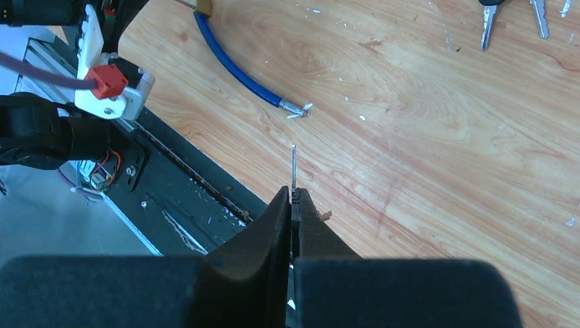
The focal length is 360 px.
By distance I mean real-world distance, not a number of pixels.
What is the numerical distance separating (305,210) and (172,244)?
418mm

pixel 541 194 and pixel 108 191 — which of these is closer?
pixel 541 194

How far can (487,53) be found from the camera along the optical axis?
0.943ft

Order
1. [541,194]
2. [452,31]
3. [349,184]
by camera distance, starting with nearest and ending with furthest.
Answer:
1. [541,194]
2. [452,31]
3. [349,184]

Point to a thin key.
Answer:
(293,167)

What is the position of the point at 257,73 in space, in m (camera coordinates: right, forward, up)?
(-0.037, 0.414, 0.104)

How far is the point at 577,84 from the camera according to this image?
256 mm

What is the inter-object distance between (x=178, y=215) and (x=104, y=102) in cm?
24.4

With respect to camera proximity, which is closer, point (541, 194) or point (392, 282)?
point (392, 282)

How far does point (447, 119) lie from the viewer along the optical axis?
0.31 meters

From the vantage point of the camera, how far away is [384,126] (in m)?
0.34

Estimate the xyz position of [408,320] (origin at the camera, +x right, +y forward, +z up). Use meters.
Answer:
(0.010, 0.031, -0.013)

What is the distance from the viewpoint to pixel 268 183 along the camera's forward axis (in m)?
0.41

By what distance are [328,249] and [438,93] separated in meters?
0.27

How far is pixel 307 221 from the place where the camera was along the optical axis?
10.4 cm

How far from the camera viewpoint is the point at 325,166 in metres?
0.37

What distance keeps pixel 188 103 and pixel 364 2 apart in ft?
0.84

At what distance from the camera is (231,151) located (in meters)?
0.44
